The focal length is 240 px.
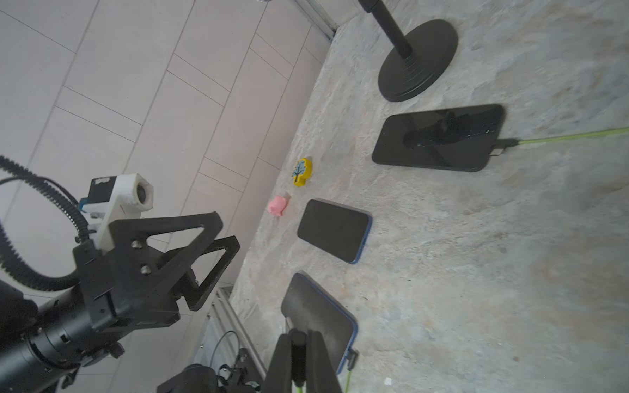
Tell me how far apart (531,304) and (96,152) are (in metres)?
0.678

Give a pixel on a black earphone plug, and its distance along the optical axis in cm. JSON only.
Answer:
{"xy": [298, 349], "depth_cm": 8.4}

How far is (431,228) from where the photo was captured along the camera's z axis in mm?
279

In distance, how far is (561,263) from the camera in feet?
0.647

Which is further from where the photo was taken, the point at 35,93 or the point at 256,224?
the point at 256,224

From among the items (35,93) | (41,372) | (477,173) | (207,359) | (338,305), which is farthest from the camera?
(207,359)

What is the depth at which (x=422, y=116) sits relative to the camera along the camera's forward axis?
0.333 meters

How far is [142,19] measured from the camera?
0.460 meters

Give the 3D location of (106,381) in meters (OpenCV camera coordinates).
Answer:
(-0.506, 0.419, 0.522)

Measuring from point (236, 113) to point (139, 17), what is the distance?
0.238 m

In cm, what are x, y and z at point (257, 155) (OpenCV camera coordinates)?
(-15.6, -10.1, 63.8)

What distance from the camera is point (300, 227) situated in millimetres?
444

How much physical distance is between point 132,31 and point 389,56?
1.597ft

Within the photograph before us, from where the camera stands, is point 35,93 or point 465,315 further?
point 35,93

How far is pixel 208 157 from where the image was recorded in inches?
22.39

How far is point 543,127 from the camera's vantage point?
0.239 metres

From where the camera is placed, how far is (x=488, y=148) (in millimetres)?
260

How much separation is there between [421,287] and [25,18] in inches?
27.80
